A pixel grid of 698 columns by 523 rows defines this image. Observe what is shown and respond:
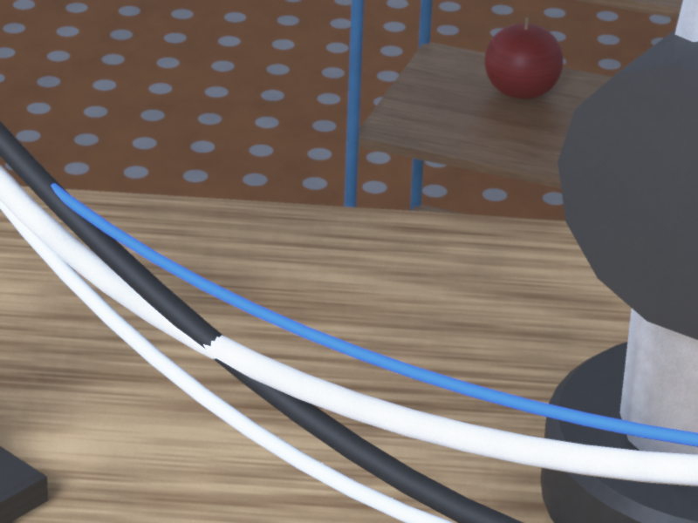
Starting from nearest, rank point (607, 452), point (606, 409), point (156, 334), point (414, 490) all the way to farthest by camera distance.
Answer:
point (607, 452)
point (414, 490)
point (606, 409)
point (156, 334)

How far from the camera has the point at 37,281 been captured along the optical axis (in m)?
1.003

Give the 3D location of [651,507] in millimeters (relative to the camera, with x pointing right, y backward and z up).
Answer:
(103, -830, -84)

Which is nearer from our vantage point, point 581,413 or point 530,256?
point 581,413

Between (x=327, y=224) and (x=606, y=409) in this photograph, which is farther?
(x=327, y=224)

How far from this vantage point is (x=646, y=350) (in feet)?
2.747

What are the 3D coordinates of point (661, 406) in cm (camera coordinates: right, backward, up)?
(10.7, -83.8, -5.0)

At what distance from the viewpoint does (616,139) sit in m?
0.780

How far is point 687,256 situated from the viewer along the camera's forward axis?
784mm

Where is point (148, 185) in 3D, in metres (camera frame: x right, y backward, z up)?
(-0.194, -2.366, 0.074)

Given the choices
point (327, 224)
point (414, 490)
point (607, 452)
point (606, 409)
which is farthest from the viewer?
point (327, 224)

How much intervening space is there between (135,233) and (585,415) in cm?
46.2

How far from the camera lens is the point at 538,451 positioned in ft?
2.020

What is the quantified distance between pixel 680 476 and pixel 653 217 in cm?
21.2

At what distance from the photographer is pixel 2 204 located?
74.3 cm

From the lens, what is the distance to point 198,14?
2.684m

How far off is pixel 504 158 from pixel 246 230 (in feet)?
2.554

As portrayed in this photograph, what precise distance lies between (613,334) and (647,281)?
0.615ft

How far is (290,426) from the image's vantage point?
36.31 inches

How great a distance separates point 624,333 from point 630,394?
128 millimetres

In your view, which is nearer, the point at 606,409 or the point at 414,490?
the point at 414,490

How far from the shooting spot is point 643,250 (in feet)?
2.601

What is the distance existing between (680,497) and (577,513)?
39 mm
